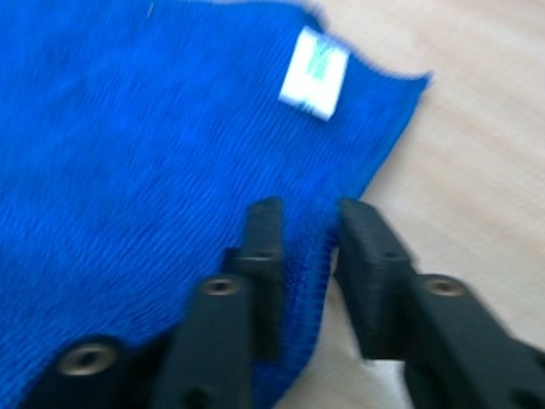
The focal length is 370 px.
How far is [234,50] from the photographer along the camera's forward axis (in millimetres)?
160

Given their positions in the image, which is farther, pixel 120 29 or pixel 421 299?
pixel 120 29

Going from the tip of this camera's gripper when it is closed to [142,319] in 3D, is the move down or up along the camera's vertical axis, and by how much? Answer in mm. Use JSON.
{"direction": "down", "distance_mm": 23}

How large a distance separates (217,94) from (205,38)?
3.5cm

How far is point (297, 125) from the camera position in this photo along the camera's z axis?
13.6 cm

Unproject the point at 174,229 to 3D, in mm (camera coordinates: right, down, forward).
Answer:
(-28, 7, 108)

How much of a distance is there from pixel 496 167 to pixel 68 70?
178 mm

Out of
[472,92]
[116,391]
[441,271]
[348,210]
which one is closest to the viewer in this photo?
[116,391]

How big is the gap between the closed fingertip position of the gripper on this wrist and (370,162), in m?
0.04

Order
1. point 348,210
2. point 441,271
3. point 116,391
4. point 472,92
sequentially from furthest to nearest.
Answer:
point 472,92
point 441,271
point 348,210
point 116,391

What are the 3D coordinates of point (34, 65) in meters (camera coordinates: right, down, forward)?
(-0.103, -0.061, 0.161)

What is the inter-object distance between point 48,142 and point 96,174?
0.03 meters

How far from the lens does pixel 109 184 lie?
119 millimetres

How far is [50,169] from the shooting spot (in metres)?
0.12

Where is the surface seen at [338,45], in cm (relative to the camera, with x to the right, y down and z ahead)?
(2.9, -7.0, 16.3)

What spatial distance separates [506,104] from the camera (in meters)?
0.15

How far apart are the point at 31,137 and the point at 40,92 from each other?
0.03 meters

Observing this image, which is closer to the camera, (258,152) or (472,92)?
(258,152)

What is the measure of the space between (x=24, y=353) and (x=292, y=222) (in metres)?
0.08

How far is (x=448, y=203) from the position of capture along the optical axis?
13.2cm

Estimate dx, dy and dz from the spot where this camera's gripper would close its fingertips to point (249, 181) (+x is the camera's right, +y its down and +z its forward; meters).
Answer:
(-0.018, -0.014, 0.011)

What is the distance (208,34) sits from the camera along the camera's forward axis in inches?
6.47

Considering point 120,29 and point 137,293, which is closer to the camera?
point 137,293

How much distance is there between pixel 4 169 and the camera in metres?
0.12

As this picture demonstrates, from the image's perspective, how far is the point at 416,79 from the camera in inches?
6.07

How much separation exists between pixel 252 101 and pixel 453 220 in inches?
3.39

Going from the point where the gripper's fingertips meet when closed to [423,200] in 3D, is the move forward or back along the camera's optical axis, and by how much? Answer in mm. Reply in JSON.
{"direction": "forward", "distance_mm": 21}
